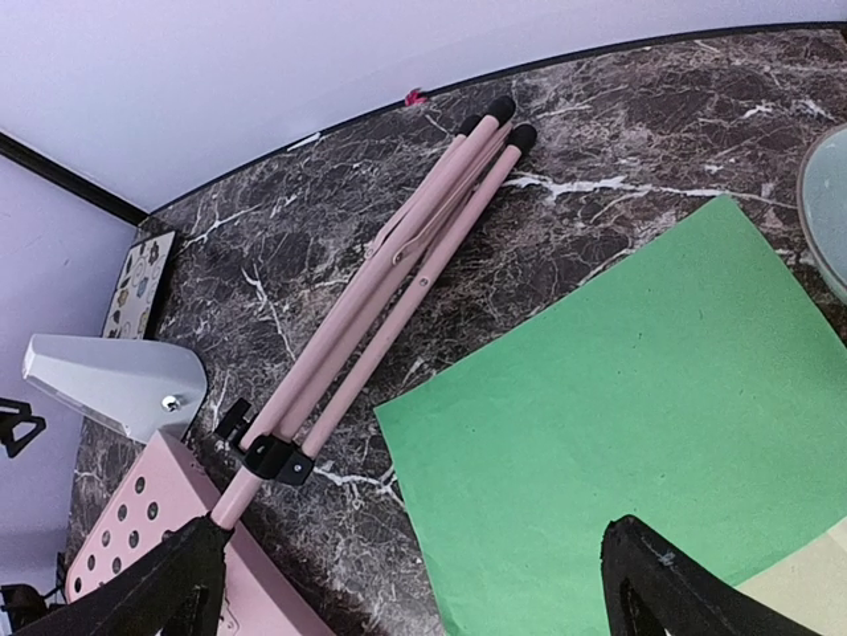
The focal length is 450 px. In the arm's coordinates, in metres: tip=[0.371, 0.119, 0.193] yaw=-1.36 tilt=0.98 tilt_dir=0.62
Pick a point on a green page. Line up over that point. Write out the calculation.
Green page: at (675, 396)
Spot straight below the gripper: (575, 516)
Gap right in the picture ≈ 0.067 m
Gap up in the picture ≈ 0.061 m
Picture right, in the arm's axes = (cos(yaw), sin(yaw)) = (cos(-1.36), sin(-1.36)) = (0.209, -0.978)
Picture up, in the arm's axes = (-sin(yaw), cos(yaw)) = (0.978, 0.209)
Move = gap right * picture right + gap up * picture up = 0.067 * (0.209, -0.978) + 0.061 * (0.978, 0.209) = (0.074, -0.053) m
Goal = tip + move = (0.371, 0.119) + (0.074, -0.053) = (0.445, 0.066) m
Distance to move = sqrt(0.074^2 + (-0.053)^2) = 0.091 m
Lined up before moving (within 0.02 m)? 0.091 >= 0.02, so no
